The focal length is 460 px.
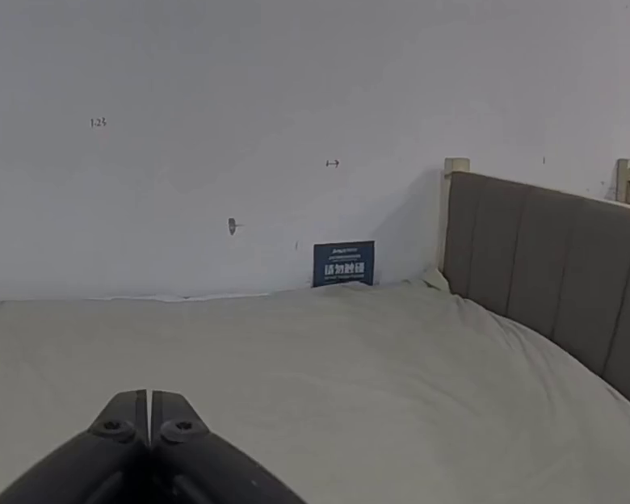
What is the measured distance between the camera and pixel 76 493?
64mm

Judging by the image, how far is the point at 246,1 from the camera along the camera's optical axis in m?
1.060

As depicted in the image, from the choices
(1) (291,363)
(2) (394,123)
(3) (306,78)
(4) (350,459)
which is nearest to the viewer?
(4) (350,459)

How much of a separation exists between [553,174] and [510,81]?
0.342 meters

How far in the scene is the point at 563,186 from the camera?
57.82 inches

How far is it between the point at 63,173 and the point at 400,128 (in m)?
0.924

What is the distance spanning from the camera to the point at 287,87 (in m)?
1.145

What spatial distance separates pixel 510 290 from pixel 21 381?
97.5cm

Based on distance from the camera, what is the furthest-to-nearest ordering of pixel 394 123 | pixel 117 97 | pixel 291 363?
pixel 394 123
pixel 117 97
pixel 291 363

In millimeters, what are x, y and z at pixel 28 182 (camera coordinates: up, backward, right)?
(175, -1017, -737)

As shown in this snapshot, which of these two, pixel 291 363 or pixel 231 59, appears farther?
pixel 231 59

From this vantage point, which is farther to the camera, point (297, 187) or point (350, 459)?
point (297, 187)

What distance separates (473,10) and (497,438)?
1.161 meters

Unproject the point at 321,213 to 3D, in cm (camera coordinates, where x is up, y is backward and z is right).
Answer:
(10.2, -125.2, 2.0)

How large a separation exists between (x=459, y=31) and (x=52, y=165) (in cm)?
121.8

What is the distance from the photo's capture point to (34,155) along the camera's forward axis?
1.004 m

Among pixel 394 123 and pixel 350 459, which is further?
pixel 394 123

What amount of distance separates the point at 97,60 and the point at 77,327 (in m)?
0.671

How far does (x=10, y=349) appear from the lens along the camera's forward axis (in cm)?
75.8

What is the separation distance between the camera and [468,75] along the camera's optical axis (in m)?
1.280

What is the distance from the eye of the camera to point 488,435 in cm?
63.0

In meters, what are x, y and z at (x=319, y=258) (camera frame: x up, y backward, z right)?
(-0.019, -1.282, 0.013)

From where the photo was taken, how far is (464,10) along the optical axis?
1.232 meters
